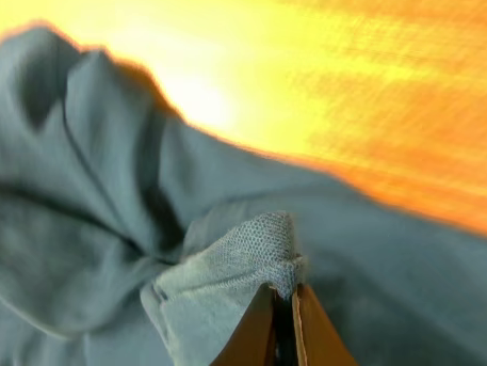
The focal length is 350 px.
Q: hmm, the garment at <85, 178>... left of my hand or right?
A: Left.
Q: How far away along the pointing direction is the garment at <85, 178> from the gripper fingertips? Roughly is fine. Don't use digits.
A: Five inches.
